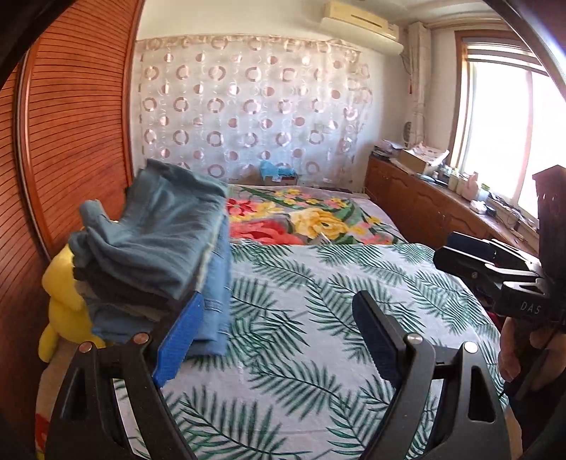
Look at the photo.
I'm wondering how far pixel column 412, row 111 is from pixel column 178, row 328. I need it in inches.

Around 97.1 inches

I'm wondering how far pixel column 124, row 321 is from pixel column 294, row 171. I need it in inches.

Around 78.9 inches

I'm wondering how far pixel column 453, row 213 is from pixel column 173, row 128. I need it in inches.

Around 92.1 inches

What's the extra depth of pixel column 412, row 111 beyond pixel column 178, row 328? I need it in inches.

Around 60.7 inches

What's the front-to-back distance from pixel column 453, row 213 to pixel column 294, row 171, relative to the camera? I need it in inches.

Around 34.3 inches

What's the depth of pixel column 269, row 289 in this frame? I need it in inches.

Around 13.1 inches

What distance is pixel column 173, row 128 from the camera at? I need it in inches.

Around 64.4 inches

